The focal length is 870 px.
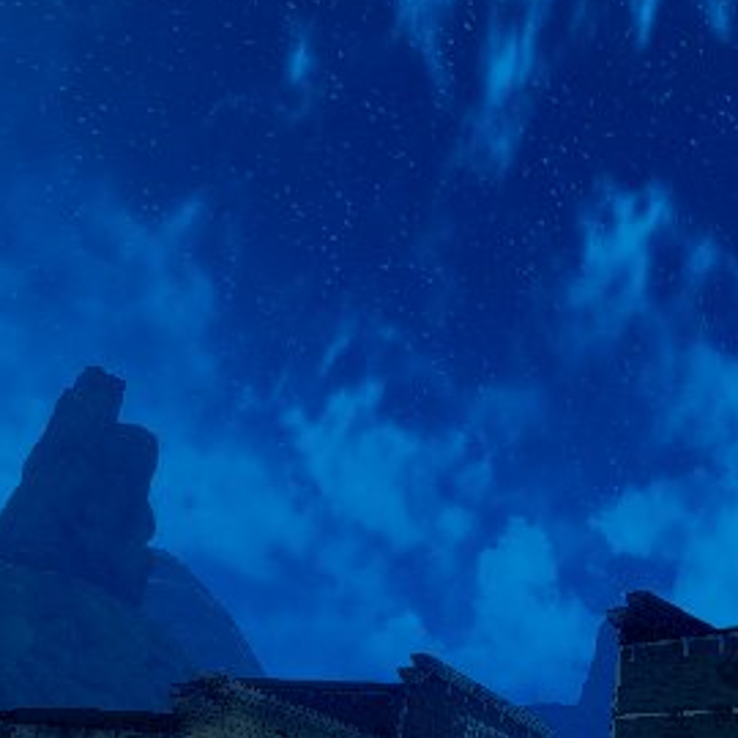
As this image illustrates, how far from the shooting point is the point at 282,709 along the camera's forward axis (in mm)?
27519

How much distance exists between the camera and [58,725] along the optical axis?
87.3 ft

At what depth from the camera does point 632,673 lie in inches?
891

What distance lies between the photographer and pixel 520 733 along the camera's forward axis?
4222 cm

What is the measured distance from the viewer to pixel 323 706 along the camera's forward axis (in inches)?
1411

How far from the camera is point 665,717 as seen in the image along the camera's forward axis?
21.1 meters
